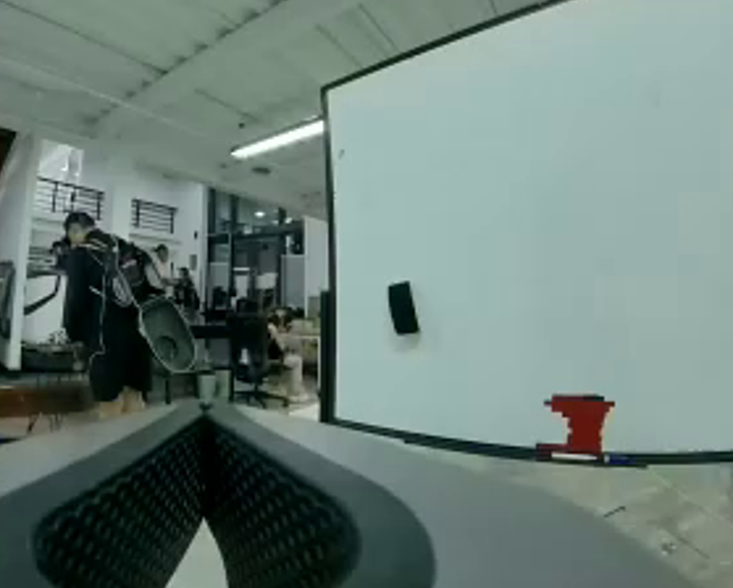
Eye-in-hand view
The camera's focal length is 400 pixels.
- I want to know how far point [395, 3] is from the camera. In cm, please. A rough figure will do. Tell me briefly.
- Around 199 centimeters.
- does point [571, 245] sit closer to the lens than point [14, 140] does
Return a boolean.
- true
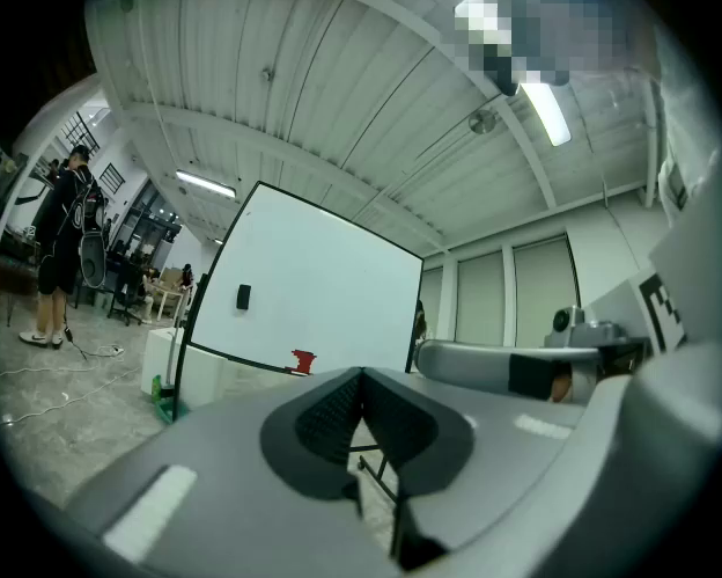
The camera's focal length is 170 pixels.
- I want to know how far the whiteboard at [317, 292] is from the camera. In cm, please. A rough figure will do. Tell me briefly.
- Around 82 centimeters.
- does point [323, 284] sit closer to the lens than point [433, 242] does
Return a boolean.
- true
